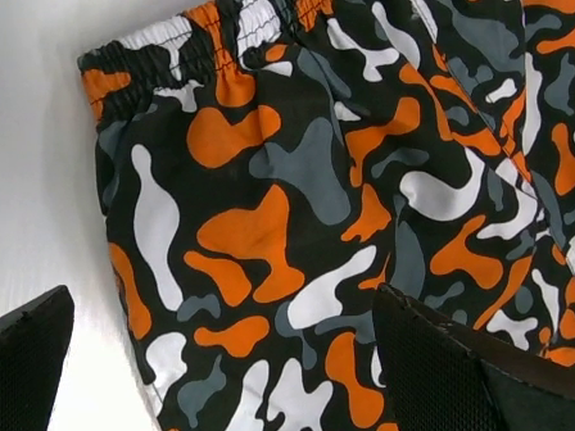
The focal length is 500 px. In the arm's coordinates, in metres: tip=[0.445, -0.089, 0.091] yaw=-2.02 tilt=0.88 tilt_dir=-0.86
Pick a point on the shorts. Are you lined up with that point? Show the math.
Shorts: at (397, 110)
Spot straight below the gripper: (166, 273)
Error right in the image ≈ 0.108 m
Error up in the image ≈ 0.066 m
Image right, in the arm's axes = (cos(yaw), sin(yaw)) = (cos(-2.02), sin(-2.02)) = (-0.434, -0.901)
Image up, in the arm's axes = (-sin(yaw), cos(yaw)) = (0.901, -0.434)
Move = error right · image right + error up · image up = 0.108 · (-0.434, -0.901) + 0.066 · (0.901, -0.434) = (0.013, -0.126) m
Goal = tip + move = (0.445, -0.089) + (0.013, -0.126) = (0.458, -0.215) m
Length of the move = √(0.013² + (-0.126)²) = 0.127 m
Lined up (within 0.02 m)? 0.127 ≥ 0.02, so no
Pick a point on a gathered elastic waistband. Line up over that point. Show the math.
Gathered elastic waistband: at (177, 50)
Spot straight below the gripper: (166, 273)
Error right in the image ≈ 0.006 m
Error up in the image ≈ 0.084 m
Image right, in the arm's axes = (cos(yaw), sin(yaw)) = (cos(-2.02), sin(-2.02)) = (-0.434, -0.901)
Image up, in the arm's axes = (-sin(yaw), cos(yaw)) = (0.901, -0.434)
Move = error right · image right + error up · image up = 0.006 · (-0.434, -0.901) + 0.084 · (0.901, -0.434) = (0.073, -0.042) m
Goal = tip + move = (0.445, -0.089) + (0.073, -0.042) = (0.518, -0.131) m
Length of the move = √(0.073² + (-0.042)²) = 0.084 m
Lined up to begin with (within 0.02 m)? 0.084 ≥ 0.02, so no
